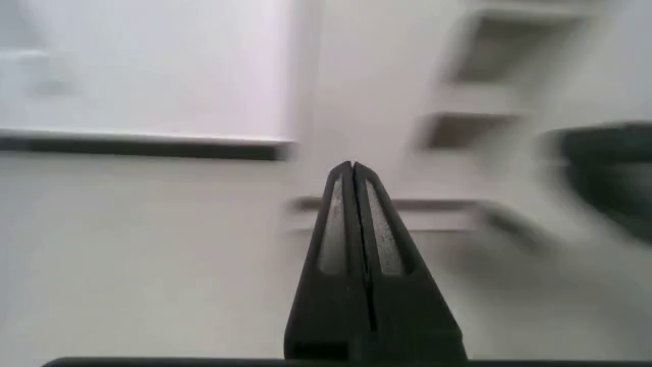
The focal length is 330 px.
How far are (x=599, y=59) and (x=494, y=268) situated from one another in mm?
516

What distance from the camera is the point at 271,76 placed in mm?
762

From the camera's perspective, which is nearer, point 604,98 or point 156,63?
point 604,98

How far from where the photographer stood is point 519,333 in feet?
2.388

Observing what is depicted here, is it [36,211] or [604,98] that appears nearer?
[604,98]

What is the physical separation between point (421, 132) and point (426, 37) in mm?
176

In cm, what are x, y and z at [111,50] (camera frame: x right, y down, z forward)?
(-43.8, -28.7, 68.4)

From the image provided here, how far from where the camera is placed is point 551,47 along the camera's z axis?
1.740 feet

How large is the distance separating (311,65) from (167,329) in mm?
547

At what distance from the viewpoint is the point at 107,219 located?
29.87 inches

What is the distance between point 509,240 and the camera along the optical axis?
89.8cm

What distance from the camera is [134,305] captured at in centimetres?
65.1

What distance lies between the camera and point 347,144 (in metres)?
0.610

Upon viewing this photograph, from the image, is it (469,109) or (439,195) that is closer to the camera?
(469,109)

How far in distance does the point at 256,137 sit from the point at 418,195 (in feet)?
1.441

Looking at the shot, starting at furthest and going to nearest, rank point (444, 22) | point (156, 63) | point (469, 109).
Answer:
point (156, 63) → point (469, 109) → point (444, 22)

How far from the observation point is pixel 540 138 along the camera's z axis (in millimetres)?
628

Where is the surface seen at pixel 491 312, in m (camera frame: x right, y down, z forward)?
(0.387, 0.284, 0.754)

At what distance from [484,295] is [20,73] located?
1.121m

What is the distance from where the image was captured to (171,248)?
0.738 meters

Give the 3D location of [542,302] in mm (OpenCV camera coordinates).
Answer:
(530, 274, 790)

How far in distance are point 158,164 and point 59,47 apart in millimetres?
320

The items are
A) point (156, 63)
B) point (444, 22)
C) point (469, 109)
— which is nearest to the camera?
point (444, 22)
